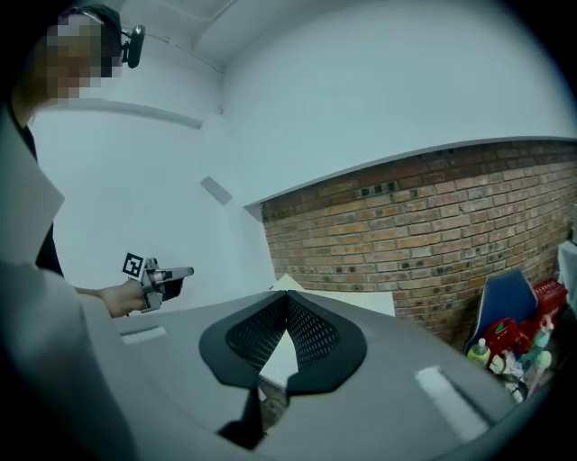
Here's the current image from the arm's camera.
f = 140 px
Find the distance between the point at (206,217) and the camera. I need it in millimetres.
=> Roughly 816 millimetres.
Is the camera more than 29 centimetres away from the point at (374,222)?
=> yes
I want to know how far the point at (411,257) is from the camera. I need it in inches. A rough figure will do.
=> Maybe 21 inches.
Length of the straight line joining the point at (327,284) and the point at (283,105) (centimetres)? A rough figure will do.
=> Looks like 112 centimetres.
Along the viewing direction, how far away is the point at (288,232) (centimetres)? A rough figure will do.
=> Close to 93 centimetres.
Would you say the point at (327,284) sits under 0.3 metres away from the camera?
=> no
